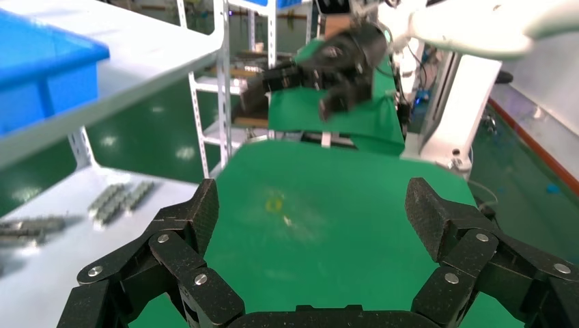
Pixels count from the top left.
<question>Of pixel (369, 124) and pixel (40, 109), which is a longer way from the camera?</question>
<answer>pixel (369, 124)</answer>
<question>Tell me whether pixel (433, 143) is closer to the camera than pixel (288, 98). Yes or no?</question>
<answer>No.</answer>
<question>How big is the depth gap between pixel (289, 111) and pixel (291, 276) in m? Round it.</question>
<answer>0.9</answer>
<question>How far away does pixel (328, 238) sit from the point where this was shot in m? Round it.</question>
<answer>0.6</answer>
